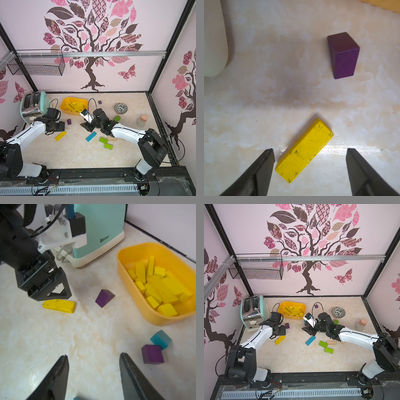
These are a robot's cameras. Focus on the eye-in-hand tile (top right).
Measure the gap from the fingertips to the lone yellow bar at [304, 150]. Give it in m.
0.059 m
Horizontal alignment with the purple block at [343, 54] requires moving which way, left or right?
right
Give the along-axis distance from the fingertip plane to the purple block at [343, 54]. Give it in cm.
7.3 cm
